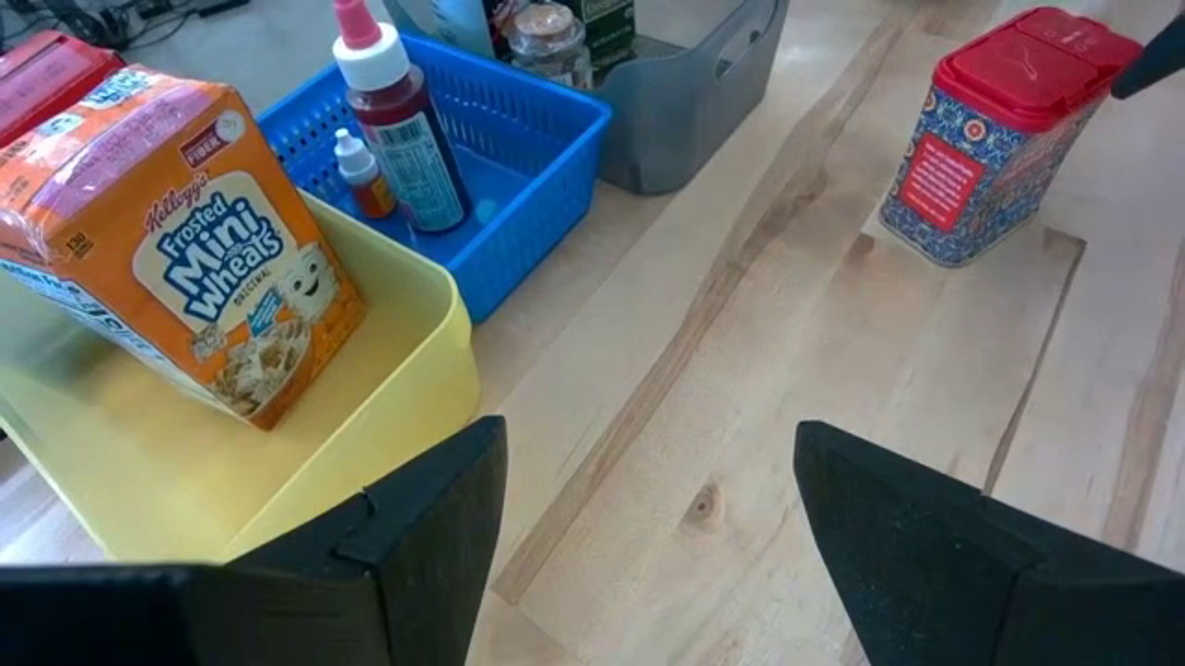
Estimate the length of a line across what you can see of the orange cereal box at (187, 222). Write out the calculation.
Actual size ≈ 8.3 cm
Opposite edges: (112, 337), (253, 122)
Apparent size = √((253 − 112)² + (337 − 122)²) = 257 px
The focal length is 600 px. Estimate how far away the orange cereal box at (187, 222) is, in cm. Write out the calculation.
Depth = focal length × actual size / apparent size = 600 × 8.3 / 257 = 19.4 cm
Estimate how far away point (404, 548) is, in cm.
6.4
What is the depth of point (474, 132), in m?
0.327
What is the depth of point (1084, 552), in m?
0.061
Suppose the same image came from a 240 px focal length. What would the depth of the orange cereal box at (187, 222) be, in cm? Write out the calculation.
Depth = focal length × actual size / apparent size = 240 × 8.3 / 257 = 7.8 cm
